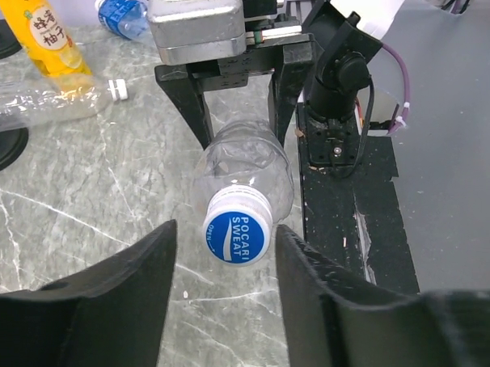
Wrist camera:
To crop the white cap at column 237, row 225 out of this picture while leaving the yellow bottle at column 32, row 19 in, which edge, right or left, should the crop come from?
right

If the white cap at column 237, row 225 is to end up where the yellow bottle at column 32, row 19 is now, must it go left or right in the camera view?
left

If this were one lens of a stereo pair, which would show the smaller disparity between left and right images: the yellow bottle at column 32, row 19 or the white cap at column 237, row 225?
the yellow bottle

